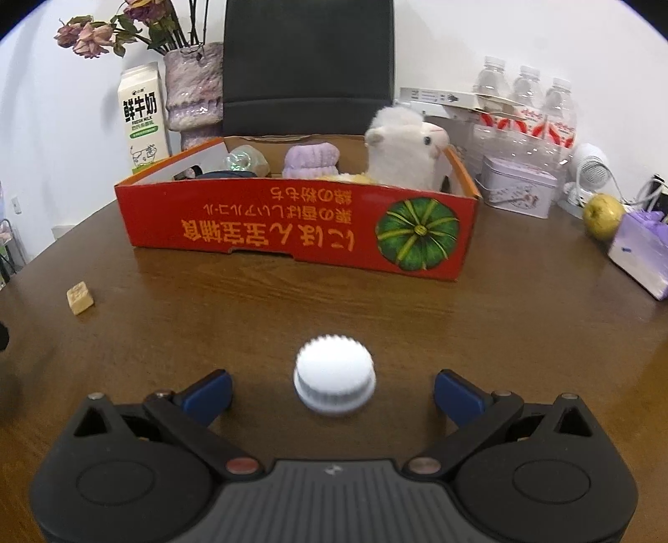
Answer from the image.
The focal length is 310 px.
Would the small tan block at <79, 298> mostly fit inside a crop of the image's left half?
yes
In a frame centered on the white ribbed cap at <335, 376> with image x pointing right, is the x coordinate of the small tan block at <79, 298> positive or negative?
negative
